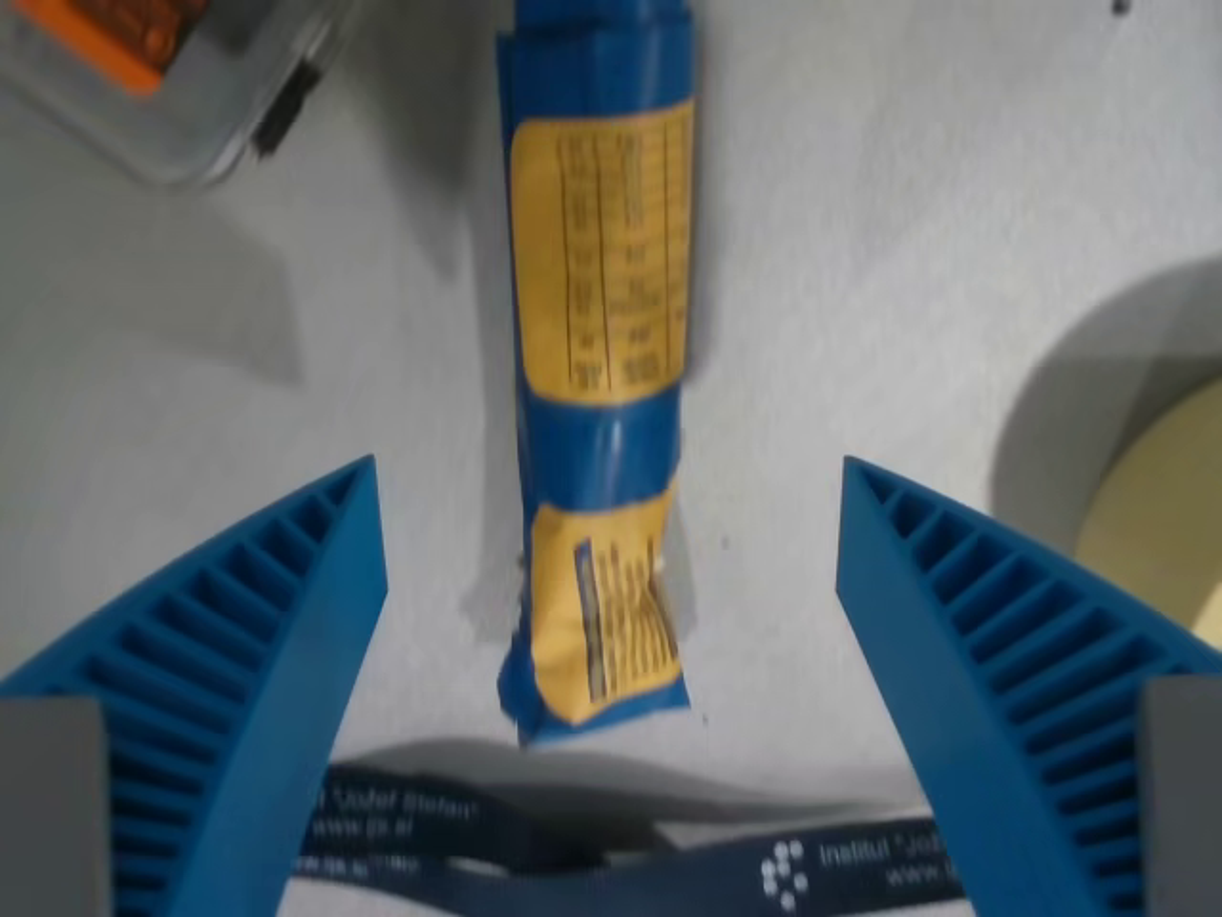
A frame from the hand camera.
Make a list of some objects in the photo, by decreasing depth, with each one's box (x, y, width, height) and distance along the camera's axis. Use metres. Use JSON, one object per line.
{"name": "dark blue lanyard", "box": [296, 768, 666, 149], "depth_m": 0.270}
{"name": "pale yellow round object", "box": [1077, 382, 145, 266], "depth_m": 0.233}
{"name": "clear plastic case", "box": [0, 0, 353, 185], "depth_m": 0.195}
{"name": "blue yellow snack wrapper", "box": [498, 0, 197, 743], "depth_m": 0.185}

